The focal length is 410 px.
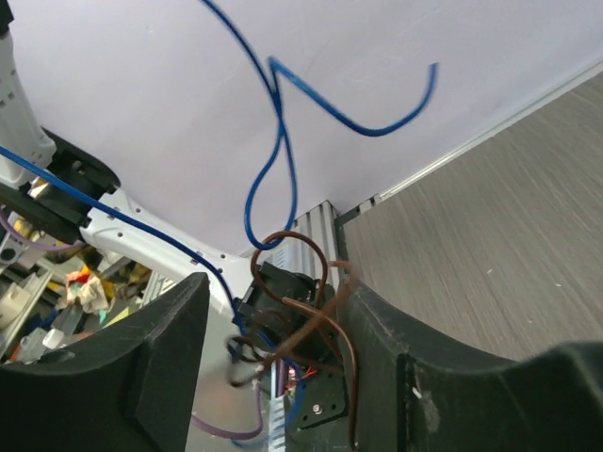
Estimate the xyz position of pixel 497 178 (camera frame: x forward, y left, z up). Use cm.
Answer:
(54.0, -25.3, 6.1)

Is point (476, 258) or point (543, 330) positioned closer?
point (543, 330)

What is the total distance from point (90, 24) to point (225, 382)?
563 millimetres

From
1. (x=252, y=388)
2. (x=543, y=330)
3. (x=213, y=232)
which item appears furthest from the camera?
(x=213, y=232)

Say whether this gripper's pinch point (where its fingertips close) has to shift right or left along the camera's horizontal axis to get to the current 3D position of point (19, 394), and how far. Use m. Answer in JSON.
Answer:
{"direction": "left", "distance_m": 0.020}

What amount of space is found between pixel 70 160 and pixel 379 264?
0.412m

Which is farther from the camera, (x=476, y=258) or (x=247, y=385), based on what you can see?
(x=247, y=385)

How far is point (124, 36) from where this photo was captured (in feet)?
1.900

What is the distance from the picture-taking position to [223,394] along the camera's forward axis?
0.596 metres

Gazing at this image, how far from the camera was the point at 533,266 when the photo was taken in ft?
1.408

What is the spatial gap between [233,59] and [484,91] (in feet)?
1.297

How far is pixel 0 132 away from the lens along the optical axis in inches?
13.27

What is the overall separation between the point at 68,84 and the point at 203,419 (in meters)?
0.555

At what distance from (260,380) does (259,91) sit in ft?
1.426

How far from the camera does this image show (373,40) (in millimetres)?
603

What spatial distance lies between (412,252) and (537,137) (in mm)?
219

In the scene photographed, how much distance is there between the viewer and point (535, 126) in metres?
0.556

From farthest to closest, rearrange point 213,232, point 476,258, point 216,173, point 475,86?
point 213,232 → point 216,173 → point 475,86 → point 476,258

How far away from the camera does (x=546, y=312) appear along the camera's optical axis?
1.283 feet

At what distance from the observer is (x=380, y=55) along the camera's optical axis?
616mm

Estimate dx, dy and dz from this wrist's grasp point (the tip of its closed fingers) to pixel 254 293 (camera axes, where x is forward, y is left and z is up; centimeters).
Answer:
(29.8, 4.0, -5.4)

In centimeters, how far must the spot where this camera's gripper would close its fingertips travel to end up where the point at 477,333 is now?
34.2

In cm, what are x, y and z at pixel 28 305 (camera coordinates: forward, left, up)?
(366.3, 257.2, -75.0)

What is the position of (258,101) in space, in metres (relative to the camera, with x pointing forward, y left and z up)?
(0.649, 0.069, 0.199)

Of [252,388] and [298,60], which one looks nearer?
[252,388]

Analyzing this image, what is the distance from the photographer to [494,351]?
397mm

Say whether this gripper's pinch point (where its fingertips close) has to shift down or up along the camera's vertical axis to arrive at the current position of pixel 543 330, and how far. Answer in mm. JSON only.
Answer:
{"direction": "down", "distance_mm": 76}
